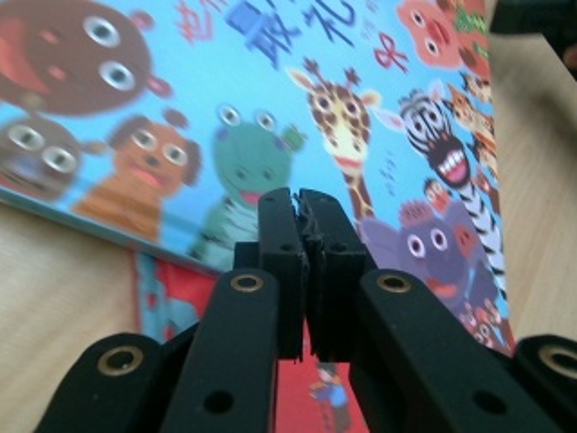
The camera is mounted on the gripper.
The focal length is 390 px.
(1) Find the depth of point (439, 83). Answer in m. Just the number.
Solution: 0.228
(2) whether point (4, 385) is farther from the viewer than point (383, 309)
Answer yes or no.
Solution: Yes.
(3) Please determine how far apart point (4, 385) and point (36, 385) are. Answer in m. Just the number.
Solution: 0.008
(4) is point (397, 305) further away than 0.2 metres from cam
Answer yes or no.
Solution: No.
